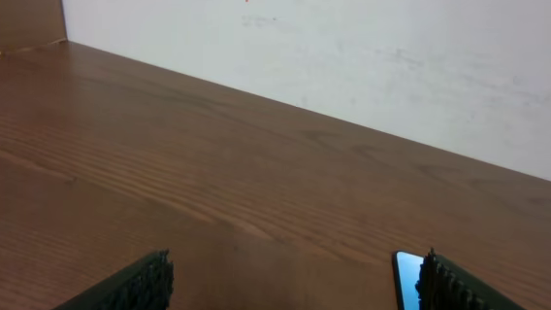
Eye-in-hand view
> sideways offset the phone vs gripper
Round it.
Right: 0.11 m
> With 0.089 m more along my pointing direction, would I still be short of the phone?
Yes
